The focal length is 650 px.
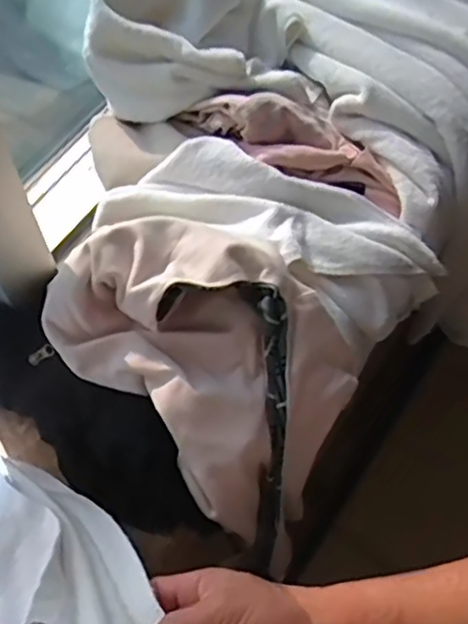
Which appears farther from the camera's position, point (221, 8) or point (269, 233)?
point (221, 8)

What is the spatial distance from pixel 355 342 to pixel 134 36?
0.400m

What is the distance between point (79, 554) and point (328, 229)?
0.403m

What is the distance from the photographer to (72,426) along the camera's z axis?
601mm

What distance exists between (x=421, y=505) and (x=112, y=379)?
3.473 ft

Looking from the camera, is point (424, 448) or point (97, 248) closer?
point (97, 248)

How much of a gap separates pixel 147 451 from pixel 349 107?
1.475 ft

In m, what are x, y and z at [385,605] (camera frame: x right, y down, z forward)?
(0.094, 0.183, 0.391)

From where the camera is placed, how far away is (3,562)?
494 mm

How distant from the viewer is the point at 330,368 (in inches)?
23.57

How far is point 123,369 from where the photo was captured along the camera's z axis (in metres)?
0.548

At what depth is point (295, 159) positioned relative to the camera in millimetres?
728

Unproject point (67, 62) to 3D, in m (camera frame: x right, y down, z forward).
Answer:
(-0.199, -0.292, 0.794)

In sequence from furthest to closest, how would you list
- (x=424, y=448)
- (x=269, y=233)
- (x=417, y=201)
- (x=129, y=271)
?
(x=424, y=448), (x=417, y=201), (x=269, y=233), (x=129, y=271)

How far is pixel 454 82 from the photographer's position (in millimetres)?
736

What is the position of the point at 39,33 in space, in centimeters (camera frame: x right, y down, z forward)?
(-22.8, -32.1, 78.4)

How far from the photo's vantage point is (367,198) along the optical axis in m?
0.729

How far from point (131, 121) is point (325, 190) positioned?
25.0 cm

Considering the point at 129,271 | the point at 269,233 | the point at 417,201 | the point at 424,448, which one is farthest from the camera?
the point at 424,448

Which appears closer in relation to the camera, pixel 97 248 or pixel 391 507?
pixel 97 248

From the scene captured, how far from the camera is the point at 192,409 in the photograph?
52.8 cm

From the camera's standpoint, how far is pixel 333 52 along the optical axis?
0.775m

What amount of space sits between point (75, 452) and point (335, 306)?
0.296 metres
